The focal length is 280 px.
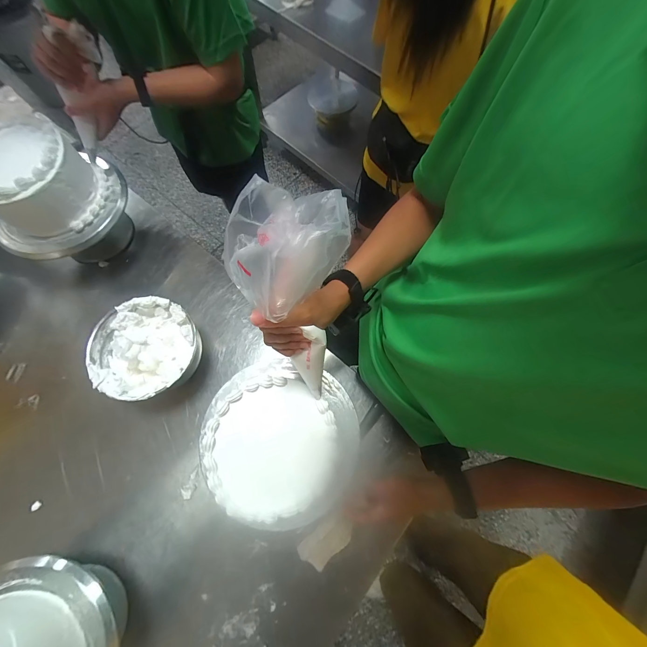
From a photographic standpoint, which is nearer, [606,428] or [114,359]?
[606,428]

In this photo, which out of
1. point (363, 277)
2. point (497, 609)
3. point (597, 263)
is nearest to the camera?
point (597, 263)

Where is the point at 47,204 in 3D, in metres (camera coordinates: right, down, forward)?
(-0.523, -0.225, 0.532)

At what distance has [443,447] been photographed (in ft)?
1.490

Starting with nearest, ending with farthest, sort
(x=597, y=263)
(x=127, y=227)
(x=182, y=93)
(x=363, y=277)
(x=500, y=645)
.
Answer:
(x=597, y=263), (x=363, y=277), (x=500, y=645), (x=182, y=93), (x=127, y=227)

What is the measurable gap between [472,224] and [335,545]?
605 mm

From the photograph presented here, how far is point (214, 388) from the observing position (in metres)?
0.663

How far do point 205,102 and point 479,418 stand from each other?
899 mm

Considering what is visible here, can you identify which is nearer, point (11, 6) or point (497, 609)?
point (497, 609)

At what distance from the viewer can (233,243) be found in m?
0.273

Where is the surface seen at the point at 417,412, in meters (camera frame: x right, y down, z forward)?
(0.157, 0.149, 0.470)

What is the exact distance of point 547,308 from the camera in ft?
0.751

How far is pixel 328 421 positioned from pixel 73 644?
0.467m

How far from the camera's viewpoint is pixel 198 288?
726 mm

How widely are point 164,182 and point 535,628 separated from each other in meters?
2.183

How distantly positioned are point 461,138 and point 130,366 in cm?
68.2

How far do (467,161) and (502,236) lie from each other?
0.097 metres

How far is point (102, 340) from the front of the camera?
575mm

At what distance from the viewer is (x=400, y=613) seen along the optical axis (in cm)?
77.6

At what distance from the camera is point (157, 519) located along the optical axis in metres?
0.586

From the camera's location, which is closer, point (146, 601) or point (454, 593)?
point (146, 601)

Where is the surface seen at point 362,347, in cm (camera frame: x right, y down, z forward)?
(7.9, 4.8, 56.8)

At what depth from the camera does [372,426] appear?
0.635 meters
